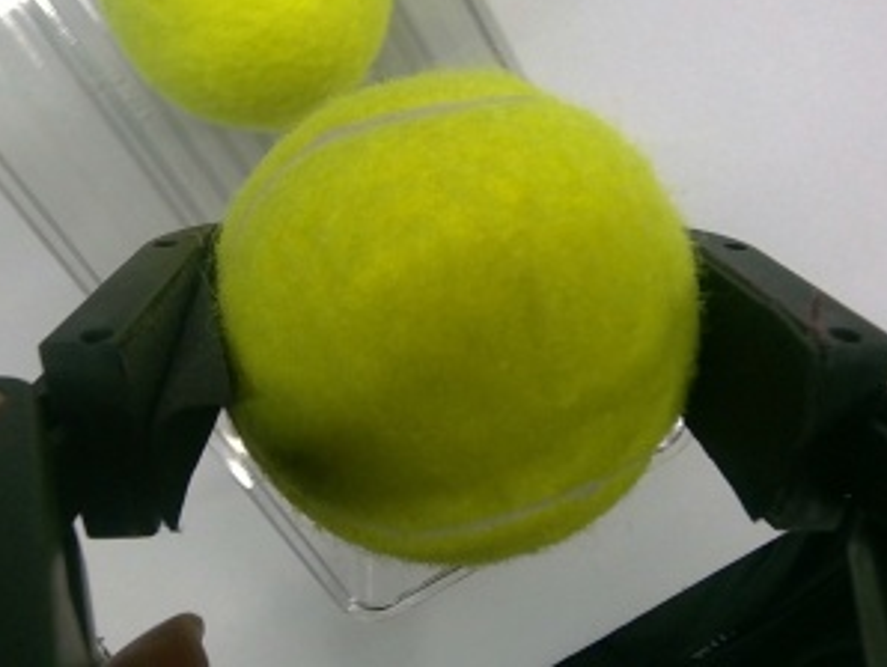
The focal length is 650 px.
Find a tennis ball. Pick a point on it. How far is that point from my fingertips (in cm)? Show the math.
Where the fingertips would meet: at (439, 282), depth ≈ 10.8 cm
Tennis ball: at (245, 28), depth ≈ 12.8 cm
Forward = object depth - fingertip depth = 12.8 - 10.8 = 2.0 cm
Right of the fingertips ≈ -3.8 cm
Down from the fingertips ≈ -5.2 cm
Straight-line distance = √(forward² + right² + down²) = √(2.0² + (-3.8)² + (-5.2)²) = 6.7 cm
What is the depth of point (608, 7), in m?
0.195
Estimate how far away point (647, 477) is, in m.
0.243
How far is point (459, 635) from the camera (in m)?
0.256
